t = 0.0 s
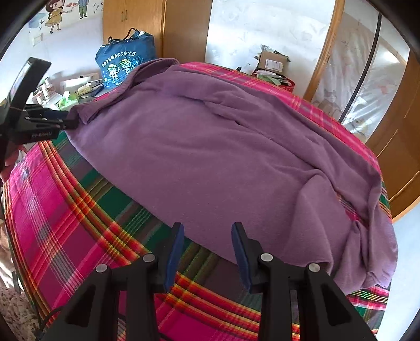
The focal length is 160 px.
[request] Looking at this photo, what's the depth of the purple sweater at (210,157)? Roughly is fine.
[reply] 20 centimetres, roughly.
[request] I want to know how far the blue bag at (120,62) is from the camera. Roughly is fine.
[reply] Approximately 54 centimetres.
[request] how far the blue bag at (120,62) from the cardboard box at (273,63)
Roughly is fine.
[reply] They're about 99 centimetres apart.
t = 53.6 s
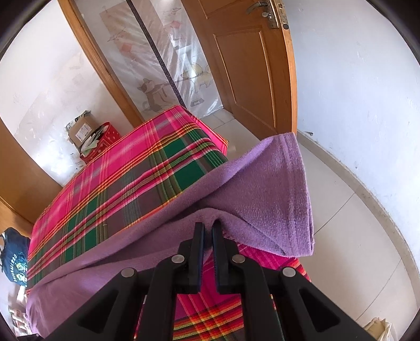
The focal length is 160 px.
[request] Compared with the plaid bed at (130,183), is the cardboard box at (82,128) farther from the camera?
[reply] yes
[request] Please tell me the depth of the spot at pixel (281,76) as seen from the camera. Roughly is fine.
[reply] The camera is 57 centimetres from the spot at pixel (281,76).
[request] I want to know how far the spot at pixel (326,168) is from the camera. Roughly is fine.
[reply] That's 84 centimetres.
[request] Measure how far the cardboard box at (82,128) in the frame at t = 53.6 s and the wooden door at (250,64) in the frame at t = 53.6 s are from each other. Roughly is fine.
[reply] I get 111 centimetres.
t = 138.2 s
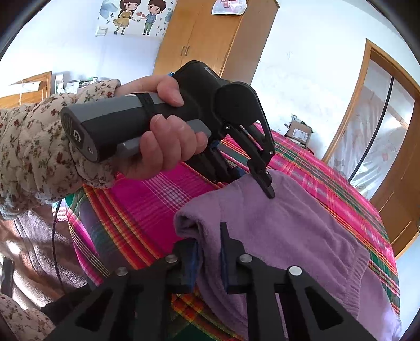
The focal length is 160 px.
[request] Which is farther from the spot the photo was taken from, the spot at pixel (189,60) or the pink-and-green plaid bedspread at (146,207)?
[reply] I think the spot at pixel (189,60).
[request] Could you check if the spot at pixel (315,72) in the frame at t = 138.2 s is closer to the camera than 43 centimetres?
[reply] no
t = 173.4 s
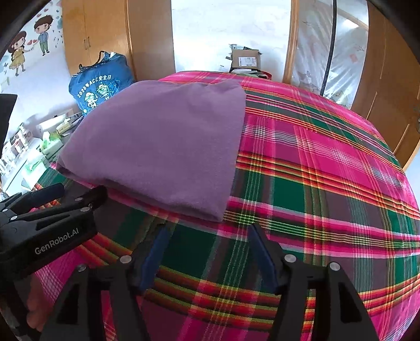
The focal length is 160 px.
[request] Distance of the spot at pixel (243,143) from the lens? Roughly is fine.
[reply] It's about 20 centimetres away.
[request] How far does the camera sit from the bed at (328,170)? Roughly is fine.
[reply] That's 17 centimetres.
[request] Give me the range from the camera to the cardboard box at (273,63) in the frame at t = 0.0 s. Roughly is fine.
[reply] About 93 centimetres.
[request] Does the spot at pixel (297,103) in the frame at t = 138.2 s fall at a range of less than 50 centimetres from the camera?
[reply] no
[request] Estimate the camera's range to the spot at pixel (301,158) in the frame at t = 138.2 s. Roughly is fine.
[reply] I'd say 50 centimetres.
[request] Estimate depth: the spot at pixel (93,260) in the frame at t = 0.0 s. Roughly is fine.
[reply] I'd say 12 centimetres.
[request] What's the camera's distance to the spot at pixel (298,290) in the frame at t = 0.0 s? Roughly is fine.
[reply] About 6 centimetres.
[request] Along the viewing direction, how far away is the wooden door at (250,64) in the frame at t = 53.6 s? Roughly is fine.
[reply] Around 73 centimetres.
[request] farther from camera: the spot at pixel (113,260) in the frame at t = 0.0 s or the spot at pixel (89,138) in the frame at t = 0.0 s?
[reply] The spot at pixel (89,138) in the frame at t = 0.0 s is deeper.
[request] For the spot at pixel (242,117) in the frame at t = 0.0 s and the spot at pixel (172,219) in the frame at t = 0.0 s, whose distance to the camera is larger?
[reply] The spot at pixel (242,117) in the frame at t = 0.0 s, by depth.
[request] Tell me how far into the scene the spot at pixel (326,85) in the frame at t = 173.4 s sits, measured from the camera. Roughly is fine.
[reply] It's about 112 centimetres away.
